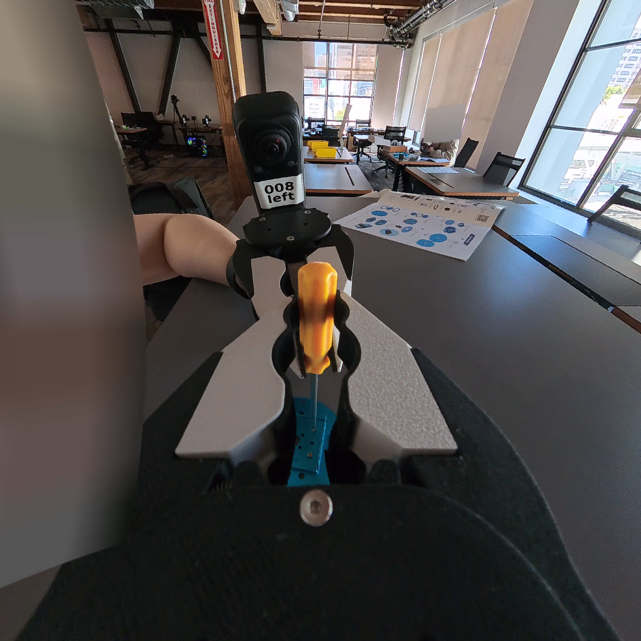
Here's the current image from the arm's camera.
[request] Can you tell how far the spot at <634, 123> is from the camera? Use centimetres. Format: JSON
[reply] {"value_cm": 295.1}
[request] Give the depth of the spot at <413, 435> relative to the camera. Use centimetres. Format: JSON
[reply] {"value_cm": 6.7}
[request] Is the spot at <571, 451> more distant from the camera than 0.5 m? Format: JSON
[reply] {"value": false}
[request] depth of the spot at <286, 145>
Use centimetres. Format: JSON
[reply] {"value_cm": 18.6}
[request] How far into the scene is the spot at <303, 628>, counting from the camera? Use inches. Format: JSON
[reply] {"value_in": 1.5}
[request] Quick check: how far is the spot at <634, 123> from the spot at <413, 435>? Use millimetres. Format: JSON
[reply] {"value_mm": 4979}
